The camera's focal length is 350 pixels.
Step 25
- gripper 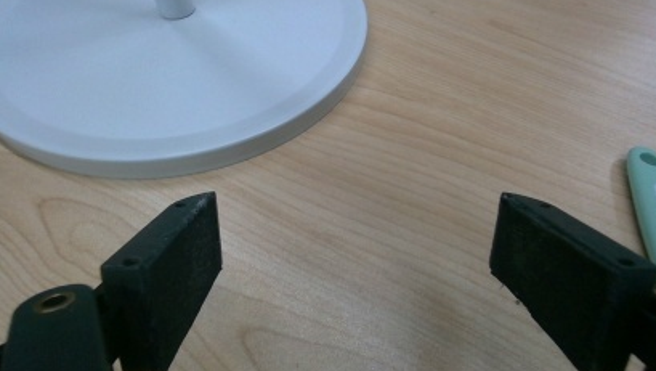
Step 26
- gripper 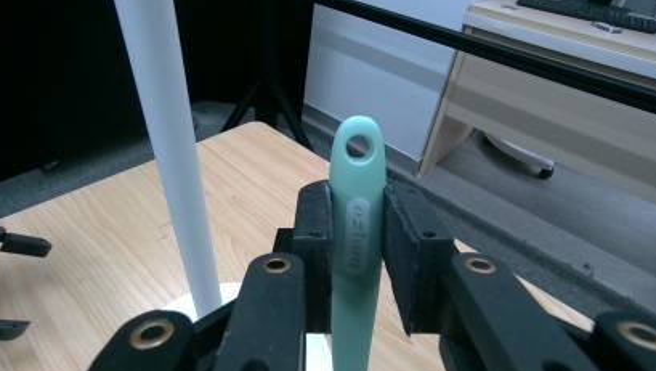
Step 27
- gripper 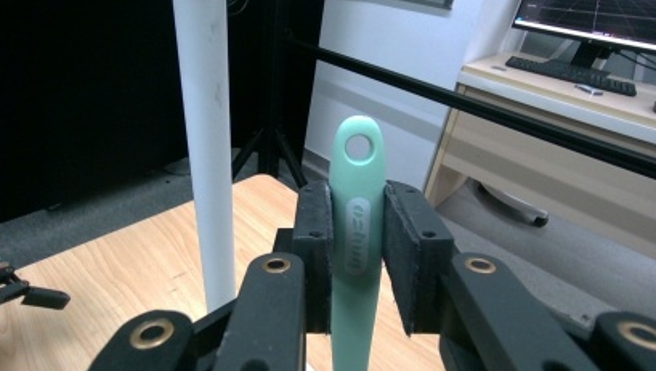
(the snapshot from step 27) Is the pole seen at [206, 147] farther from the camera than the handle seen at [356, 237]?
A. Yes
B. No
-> A
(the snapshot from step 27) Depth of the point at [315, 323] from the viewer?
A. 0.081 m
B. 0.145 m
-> A
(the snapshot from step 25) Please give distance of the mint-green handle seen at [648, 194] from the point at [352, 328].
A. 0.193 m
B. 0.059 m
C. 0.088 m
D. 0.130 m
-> D
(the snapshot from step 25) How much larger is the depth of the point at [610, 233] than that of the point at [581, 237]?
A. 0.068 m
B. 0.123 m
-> A
